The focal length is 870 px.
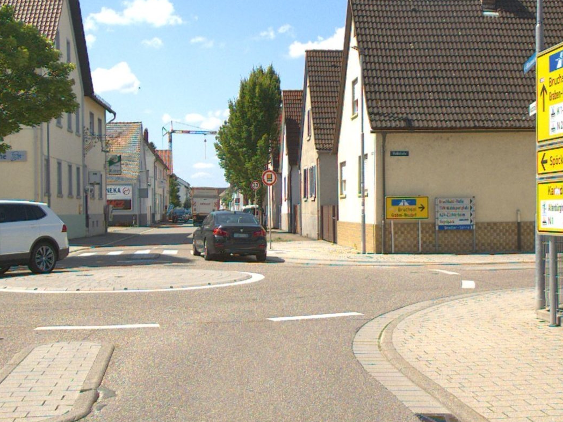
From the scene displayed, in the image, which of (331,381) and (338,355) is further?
(338,355)

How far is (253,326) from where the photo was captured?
1101 centimetres

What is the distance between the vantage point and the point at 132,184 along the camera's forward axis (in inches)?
3070

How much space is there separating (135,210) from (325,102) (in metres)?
38.5

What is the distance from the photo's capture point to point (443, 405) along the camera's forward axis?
6.97 m

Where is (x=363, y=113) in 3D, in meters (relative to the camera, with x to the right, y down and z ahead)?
(2.82, -3.19, 29.67)

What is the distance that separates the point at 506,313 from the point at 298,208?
38.8m

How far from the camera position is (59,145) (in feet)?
144

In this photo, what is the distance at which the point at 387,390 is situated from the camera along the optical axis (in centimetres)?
744

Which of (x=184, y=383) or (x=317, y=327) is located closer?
(x=184, y=383)

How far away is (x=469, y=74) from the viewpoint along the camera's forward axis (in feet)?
96.1

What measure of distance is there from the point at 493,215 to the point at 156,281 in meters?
14.6

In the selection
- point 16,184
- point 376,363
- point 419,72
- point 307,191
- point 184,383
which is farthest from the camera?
point 307,191

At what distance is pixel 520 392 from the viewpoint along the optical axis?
710 centimetres

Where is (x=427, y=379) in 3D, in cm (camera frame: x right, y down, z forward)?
(130, 142, 770)

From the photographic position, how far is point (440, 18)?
102 ft

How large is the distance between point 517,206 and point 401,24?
24.5 feet

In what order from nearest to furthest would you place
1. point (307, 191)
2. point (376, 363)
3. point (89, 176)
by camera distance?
point (376, 363), point (307, 191), point (89, 176)

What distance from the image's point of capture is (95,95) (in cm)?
5299

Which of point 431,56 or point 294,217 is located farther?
point 294,217

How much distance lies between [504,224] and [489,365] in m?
20.5

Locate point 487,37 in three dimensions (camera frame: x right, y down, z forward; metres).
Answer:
(7.26, -5.84, 30.50)

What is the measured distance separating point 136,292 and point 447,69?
685 inches
